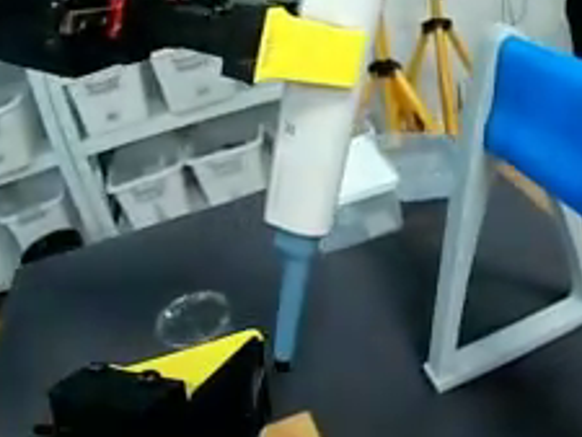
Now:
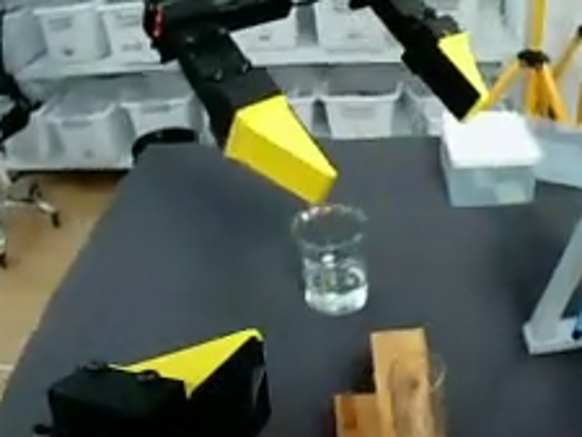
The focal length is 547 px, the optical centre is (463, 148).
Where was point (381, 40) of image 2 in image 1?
[230, 89]
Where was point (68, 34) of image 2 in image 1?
out of view
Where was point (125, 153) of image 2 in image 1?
[16, 269]
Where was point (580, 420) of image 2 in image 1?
out of view
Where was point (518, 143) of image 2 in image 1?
[375, 169]
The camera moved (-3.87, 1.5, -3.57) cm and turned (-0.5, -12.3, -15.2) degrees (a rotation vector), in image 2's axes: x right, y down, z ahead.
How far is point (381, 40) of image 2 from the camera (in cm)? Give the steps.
Same point in image 1: (230, 89)
Lens distortion: too large to triangulate
Estimated depth ≈ 186.4 cm
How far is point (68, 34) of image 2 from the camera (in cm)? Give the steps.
Same point in image 1: out of view, so can't triangulate
Estimated depth ≈ 162.7 cm
